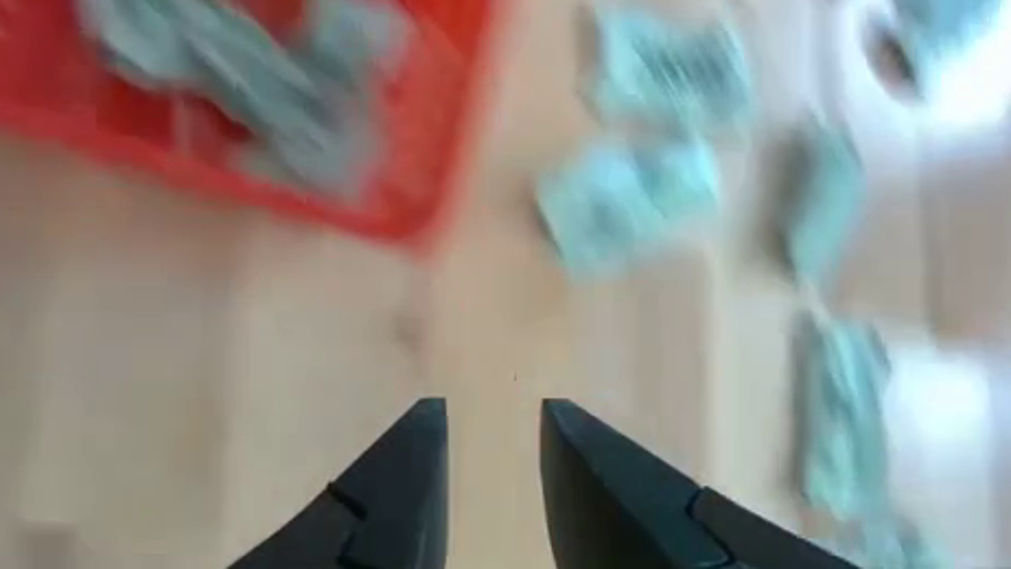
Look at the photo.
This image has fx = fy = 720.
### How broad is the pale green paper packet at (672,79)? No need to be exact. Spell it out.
three centimetres

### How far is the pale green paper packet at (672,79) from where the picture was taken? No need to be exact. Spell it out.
twenty-one centimetres

